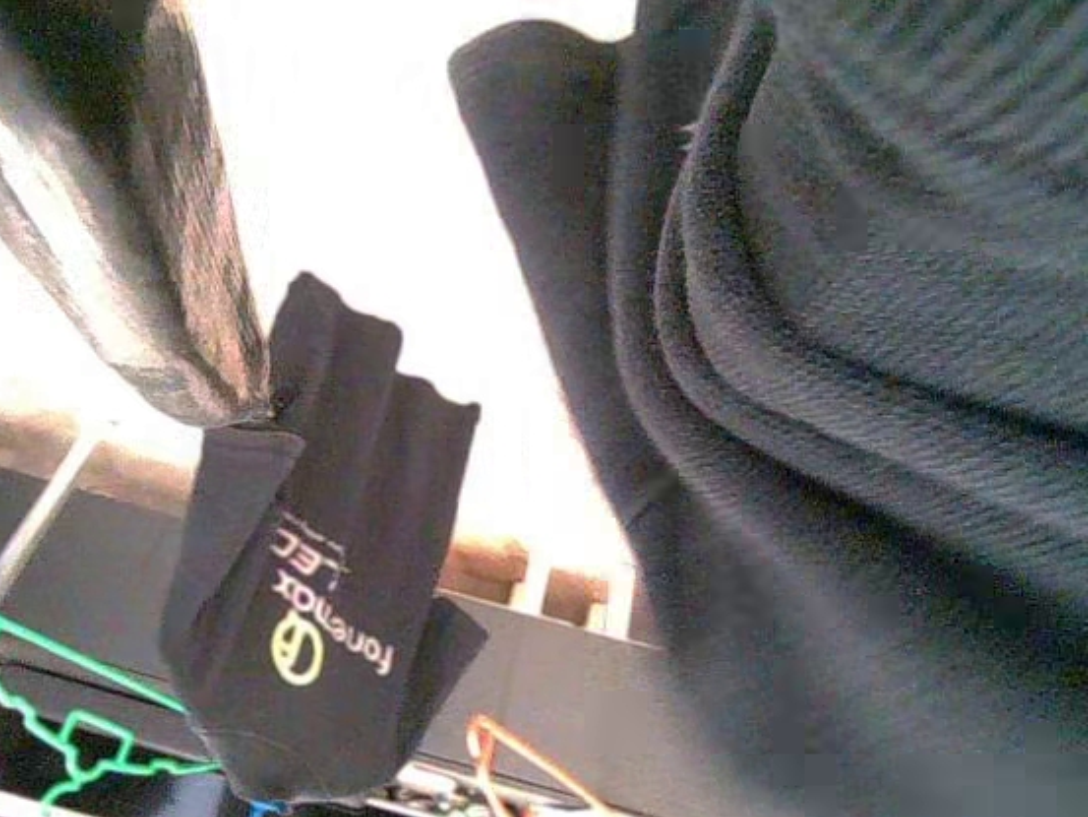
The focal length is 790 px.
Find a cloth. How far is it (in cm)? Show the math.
Location: (315, 656)
Edge pixels: (284, 800), (393, 326)
Size in pixels = √((393 − 284)² + (800 − 326)²) = 486 px
Physical size ≈ 56.5 cm
Distance = focal length × physical size / size in pixels = 790 × 56.5 / 486 = 91.8 cm
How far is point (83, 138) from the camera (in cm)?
6.7
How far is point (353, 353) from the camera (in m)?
0.962
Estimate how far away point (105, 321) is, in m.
0.069
